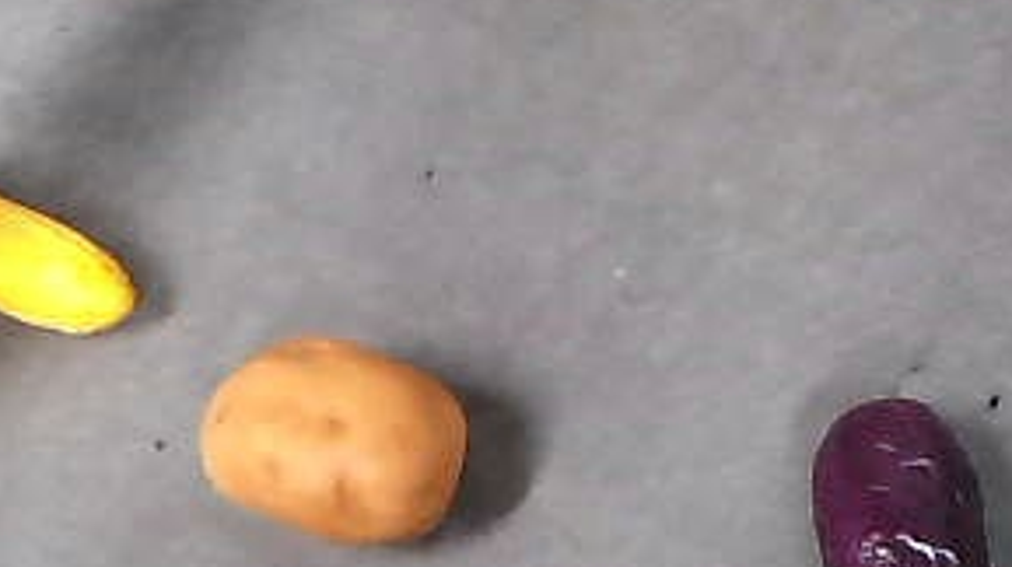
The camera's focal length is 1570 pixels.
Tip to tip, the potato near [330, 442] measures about 8cm.
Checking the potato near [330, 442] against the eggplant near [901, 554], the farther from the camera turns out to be the potato.
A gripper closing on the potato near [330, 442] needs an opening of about 6cm.
